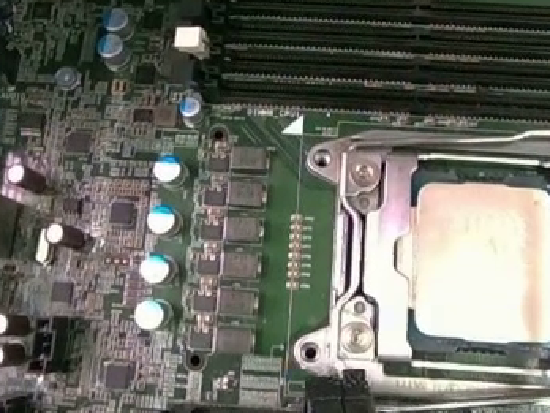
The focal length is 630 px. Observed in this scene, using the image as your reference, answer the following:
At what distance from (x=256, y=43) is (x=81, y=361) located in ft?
0.35

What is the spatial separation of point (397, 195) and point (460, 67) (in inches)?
1.81

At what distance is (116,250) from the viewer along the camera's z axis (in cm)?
18.7

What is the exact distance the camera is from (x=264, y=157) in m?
0.18

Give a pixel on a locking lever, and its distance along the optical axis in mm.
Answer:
[542, 396], 170 mm

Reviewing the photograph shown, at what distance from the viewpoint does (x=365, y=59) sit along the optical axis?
190 millimetres

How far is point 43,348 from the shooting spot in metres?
0.17

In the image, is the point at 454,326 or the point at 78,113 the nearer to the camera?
the point at 454,326

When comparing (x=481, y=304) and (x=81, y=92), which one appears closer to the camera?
(x=481, y=304)

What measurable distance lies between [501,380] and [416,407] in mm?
24

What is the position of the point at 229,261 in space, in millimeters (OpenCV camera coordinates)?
(-13, 15, 179)

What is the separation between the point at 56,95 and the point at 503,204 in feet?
0.46

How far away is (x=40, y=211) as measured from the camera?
19.1 centimetres

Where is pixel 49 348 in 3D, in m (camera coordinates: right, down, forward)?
(-0.061, 0.039, 0.176)

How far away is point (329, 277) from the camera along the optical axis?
181 millimetres

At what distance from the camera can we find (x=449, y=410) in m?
0.17

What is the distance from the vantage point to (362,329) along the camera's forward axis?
6.79 inches

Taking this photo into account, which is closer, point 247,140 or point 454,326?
point 454,326
